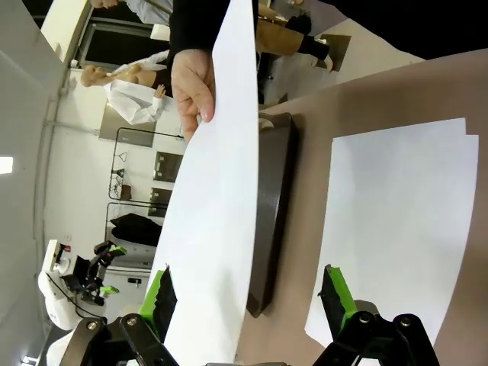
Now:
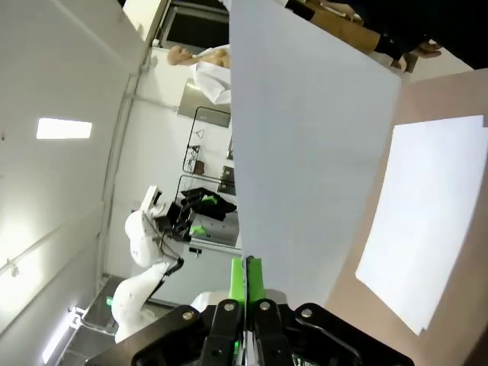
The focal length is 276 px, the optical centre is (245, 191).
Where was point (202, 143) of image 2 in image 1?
[126, 166]
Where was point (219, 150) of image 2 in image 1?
[144, 171]
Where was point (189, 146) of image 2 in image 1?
[113, 171]
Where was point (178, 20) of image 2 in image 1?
[96, 37]
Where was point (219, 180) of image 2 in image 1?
[148, 203]
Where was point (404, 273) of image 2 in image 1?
hidden
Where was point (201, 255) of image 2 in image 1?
[141, 284]
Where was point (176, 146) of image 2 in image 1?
[100, 172]
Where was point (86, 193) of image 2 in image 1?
[15, 232]
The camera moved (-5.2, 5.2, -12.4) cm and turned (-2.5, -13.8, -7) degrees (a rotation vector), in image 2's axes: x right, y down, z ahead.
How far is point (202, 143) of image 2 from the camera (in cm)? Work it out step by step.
Same point in image 1: (126, 166)
Lens distortion: too large to triangulate
Estimated depth ≈ 435.8 cm
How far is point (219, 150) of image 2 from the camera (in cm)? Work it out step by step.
Same point in image 1: (144, 171)
Lens distortion: too large to triangulate
Estimated depth ≈ 440.0 cm
